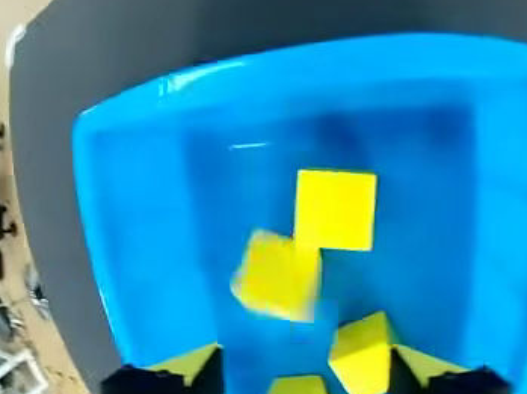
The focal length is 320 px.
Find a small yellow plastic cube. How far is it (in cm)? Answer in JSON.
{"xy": [278, 277], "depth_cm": 12.8}
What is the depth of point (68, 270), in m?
0.204
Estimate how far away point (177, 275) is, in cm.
15.1
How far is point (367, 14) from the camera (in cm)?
12.5
